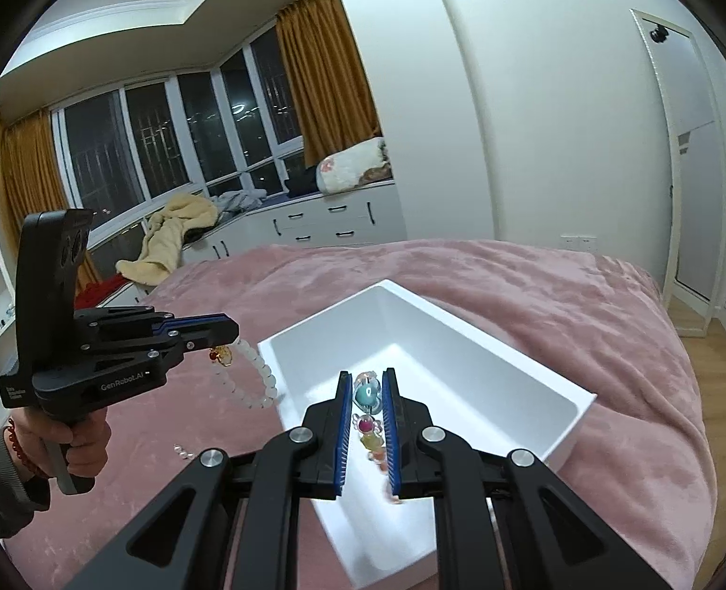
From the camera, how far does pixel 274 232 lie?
2062 mm

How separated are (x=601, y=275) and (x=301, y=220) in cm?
180.2

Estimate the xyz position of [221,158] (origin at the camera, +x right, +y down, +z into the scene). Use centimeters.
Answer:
(-146.2, -141.4, 248.9)

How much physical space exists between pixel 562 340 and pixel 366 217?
4.842 ft

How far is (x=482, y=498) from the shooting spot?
0.156 ft

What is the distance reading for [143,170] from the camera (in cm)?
179.4

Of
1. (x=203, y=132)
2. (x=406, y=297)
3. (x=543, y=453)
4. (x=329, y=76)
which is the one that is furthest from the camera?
(x=203, y=132)

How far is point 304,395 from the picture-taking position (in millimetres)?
361

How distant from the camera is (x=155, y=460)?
0.960 ft

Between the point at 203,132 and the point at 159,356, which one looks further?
the point at 203,132

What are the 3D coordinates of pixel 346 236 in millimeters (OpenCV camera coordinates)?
(-101, -364, 1794)

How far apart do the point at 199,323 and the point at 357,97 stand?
211.0cm

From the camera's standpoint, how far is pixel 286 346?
1.116ft

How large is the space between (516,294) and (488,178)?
2.430 feet

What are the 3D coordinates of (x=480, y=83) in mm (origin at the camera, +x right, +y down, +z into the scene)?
(429, -794, 800)

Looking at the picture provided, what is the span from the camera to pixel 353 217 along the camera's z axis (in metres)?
1.692

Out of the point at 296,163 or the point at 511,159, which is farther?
the point at 296,163

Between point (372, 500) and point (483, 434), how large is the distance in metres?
0.124

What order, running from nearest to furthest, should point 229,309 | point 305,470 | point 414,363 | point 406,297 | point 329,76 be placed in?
point 305,470 < point 406,297 < point 414,363 < point 229,309 < point 329,76

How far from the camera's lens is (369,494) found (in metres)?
0.224

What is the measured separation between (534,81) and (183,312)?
4.415 feet

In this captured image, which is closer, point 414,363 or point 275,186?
point 414,363

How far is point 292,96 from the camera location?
1868 mm
